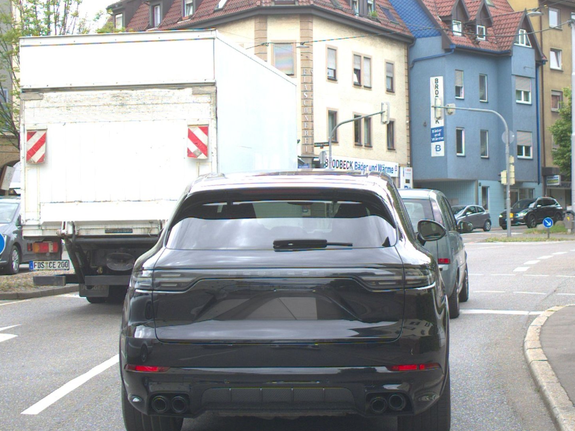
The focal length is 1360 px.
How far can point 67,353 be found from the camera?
520 inches

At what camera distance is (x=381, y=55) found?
7356 cm

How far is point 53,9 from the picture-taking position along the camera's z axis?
49270 mm

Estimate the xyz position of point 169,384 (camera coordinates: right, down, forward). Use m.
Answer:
(-0.65, 0.92, 7.42)

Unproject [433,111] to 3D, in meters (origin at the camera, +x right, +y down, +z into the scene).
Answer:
(8.32, -5.88, 77.32)

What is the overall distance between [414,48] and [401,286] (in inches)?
2787

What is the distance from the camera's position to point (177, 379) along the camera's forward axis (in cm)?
754

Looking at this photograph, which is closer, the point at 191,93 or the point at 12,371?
the point at 12,371

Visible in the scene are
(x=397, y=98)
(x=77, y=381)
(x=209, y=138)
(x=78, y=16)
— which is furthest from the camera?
(x=397, y=98)

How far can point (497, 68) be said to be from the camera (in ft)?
261

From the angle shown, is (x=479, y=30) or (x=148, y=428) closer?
(x=148, y=428)

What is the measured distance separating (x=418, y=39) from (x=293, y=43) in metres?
11.5

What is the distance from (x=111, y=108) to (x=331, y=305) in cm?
983

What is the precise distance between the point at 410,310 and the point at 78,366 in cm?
524

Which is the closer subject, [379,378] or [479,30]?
[379,378]

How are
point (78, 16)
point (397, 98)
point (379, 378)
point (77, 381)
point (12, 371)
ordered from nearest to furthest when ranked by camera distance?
point (379, 378)
point (77, 381)
point (12, 371)
point (78, 16)
point (397, 98)

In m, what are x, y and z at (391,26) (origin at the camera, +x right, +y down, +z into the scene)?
(5.62, -10.19, 73.62)

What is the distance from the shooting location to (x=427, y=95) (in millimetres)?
77511

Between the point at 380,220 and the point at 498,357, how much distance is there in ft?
17.5

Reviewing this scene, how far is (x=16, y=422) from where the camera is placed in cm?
913

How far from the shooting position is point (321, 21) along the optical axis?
68034 millimetres

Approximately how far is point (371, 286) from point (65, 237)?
991 centimetres

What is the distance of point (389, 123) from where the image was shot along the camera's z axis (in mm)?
74253
